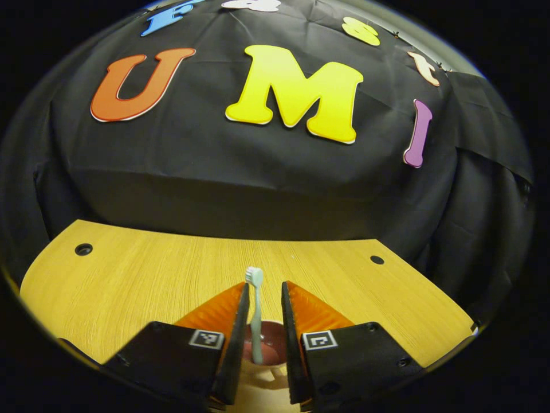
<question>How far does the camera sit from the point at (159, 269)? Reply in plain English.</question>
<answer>The distance between the lens and the point at (159, 269) is 32.1 centimeters.</answer>
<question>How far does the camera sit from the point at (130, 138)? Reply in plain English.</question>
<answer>The distance between the lens and the point at (130, 138) is 31.4 centimeters.</answer>
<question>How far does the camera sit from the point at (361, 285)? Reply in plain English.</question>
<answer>The distance between the lens and the point at (361, 285) is 41.8 centimeters.</answer>
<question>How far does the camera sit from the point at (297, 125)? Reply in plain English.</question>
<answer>The distance between the lens and the point at (297, 125) is 41.4 centimeters.</answer>
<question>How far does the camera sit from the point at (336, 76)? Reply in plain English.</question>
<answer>The distance between the lens and the point at (336, 76) is 36.2 centimeters.</answer>
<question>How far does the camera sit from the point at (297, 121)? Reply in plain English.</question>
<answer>The distance between the lens and the point at (297, 121) is 40.6 centimeters.</answer>
